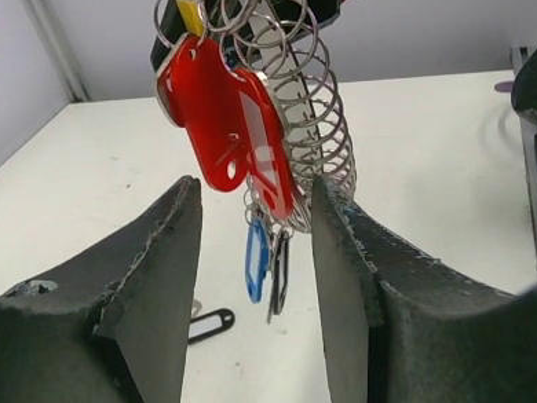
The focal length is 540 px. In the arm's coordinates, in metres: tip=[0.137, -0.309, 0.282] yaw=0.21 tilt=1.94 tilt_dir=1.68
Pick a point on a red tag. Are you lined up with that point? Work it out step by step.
Red tag: pixel (225, 109)
Where the gripper would land, going straight down: below the image
Error right in the image ~ -0.004 m
Error up in the image ~ 0.010 m
Image right, in the arm's axes = (cos(yaw), sin(yaw)) = (cos(0.21), sin(0.21)) = (0.978, 0.208)
Image up, in the arm's axes = (-sin(yaw), cos(yaw)) = (-0.208, 0.978)
Move = error right * image right + error up * image up = -0.004 * (0.978, 0.208) + 0.010 * (-0.208, 0.978) = (-0.006, 0.009) m
New position = tip + move = (0.137, -0.309) + (-0.006, 0.009) = (0.131, -0.300) m
Distance to move = sqrt((-0.006)**2 + 0.009**2) = 0.011 m
Lined up (within 0.02 m)? 0.011 < 0.02, so yes
